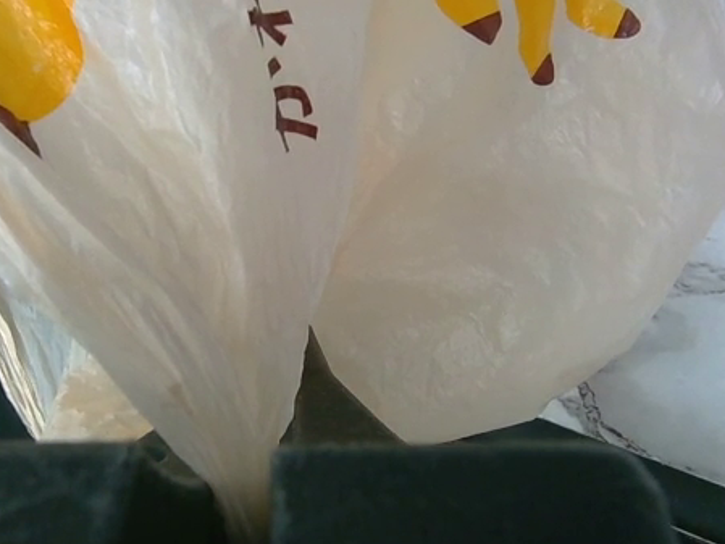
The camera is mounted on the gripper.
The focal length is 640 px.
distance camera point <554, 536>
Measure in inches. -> 1.3
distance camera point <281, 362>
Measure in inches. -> 3.7
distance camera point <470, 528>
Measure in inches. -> 1.3
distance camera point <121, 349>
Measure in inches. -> 3.1
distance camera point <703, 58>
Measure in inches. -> 7.8
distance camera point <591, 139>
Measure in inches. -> 7.7
